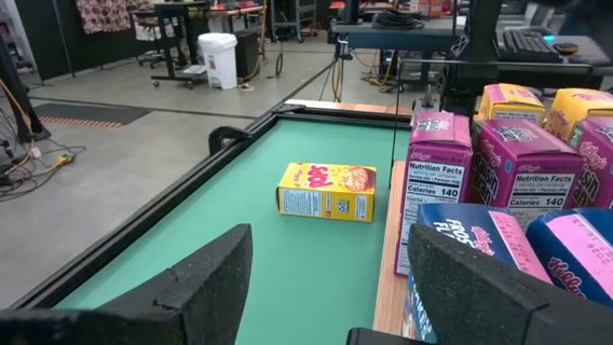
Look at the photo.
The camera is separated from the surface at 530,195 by 8.7 inches.
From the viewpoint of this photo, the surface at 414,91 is 118.6 inches away.
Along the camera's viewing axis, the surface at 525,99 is 12.0 inches out.
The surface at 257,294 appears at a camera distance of 13.4 inches.
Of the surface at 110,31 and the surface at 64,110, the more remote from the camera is the surface at 110,31.
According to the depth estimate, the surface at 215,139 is 24.6 inches from the camera.
